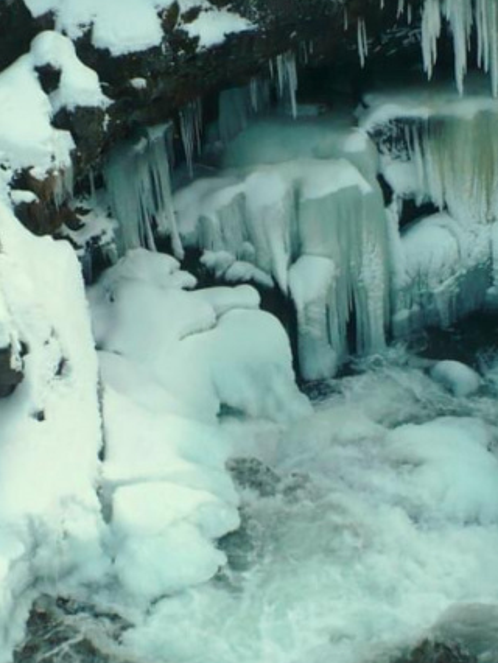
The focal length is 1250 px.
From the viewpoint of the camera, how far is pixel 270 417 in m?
12.7

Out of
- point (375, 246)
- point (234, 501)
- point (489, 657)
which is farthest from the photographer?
point (375, 246)

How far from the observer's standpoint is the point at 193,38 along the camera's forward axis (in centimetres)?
1291

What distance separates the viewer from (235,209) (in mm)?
13783

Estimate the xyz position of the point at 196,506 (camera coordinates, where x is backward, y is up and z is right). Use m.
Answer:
(-10.60, -1.48, -0.44)

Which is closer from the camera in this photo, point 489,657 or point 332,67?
point 489,657

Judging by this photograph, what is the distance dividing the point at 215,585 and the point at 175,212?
197 inches

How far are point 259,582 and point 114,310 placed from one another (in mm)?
3627

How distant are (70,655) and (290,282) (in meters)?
5.64

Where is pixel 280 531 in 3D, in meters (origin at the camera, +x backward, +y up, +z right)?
(-11.02, -1.77, 0.28)

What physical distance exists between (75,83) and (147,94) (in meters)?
1.04

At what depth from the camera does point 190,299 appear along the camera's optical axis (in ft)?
42.4

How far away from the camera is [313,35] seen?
13530mm

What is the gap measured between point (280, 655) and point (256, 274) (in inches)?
212

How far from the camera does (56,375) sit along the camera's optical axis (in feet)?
34.9

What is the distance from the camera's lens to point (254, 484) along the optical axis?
38.4ft

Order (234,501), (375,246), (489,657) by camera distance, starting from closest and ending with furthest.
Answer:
(489,657) → (234,501) → (375,246)

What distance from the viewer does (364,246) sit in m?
14.1

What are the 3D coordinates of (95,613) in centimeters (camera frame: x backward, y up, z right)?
(-976, -220, -119)

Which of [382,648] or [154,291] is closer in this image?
[382,648]

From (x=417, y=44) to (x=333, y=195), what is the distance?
2558mm

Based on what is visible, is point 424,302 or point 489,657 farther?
point 424,302

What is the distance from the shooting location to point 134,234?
13.5 metres
